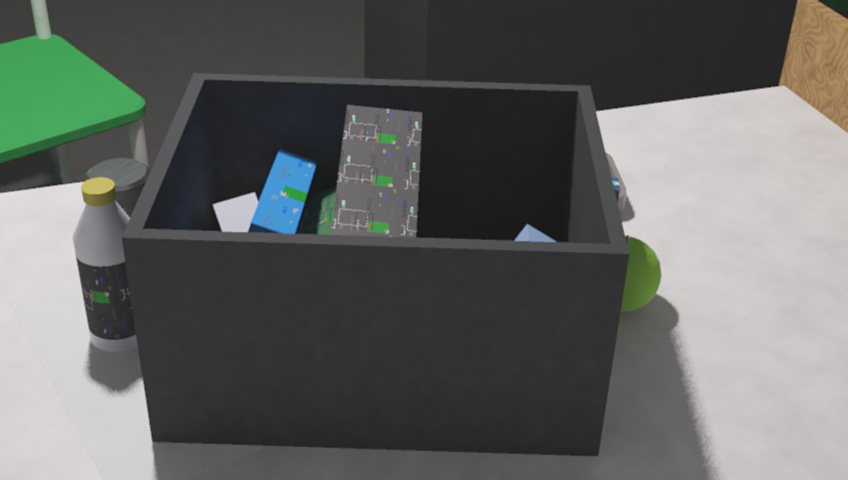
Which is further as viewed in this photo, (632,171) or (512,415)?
(632,171)

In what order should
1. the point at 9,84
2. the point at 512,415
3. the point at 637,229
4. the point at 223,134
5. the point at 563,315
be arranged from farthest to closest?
the point at 9,84
the point at 637,229
the point at 223,134
the point at 512,415
the point at 563,315

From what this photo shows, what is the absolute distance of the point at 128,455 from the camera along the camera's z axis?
3.264ft

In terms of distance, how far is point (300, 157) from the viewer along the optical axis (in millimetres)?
1151

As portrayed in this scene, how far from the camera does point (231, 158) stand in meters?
1.175

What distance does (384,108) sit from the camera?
1.140 m

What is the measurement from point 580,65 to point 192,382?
158.5 centimetres

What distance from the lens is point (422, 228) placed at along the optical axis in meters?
1.219

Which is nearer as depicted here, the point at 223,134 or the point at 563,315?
the point at 563,315

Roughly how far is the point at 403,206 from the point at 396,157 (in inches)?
2.59

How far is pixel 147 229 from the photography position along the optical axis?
0.898 metres

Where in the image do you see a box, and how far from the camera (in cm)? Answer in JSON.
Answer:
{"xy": [378, 173], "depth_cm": 101.7}

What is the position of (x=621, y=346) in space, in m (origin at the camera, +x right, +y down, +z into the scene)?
(0.200, 0.108, 1.140)

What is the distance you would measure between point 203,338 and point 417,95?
0.345 meters

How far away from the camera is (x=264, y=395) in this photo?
976mm

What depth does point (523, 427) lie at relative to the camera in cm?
99.1

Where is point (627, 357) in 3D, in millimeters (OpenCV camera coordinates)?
(203, 117, 1126)

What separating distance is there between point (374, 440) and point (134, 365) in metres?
0.261
